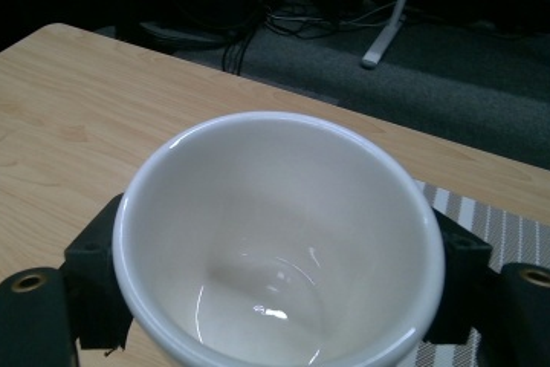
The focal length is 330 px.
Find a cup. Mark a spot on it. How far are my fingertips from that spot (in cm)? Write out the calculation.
Where the fingertips would meet: at (259, 202), depth ~ 11.2 cm
Cup: at (275, 237), depth ~ 10.9 cm
Ahead = object depth - fingertip depth = 10.9 - 11.2 = -0.3 cm
Right of the fingertips ~ 0.5 cm
Down from the fingertips ~ 1.1 cm
Total distance = sqrt(ahead**2 + right**2 + down**2) = sqrt((-0.3)**2 + 0.5**2 + 1.1**2) = 1.2 cm
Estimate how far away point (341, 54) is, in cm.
162.3
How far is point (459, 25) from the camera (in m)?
1.76
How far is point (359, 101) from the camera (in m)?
1.41
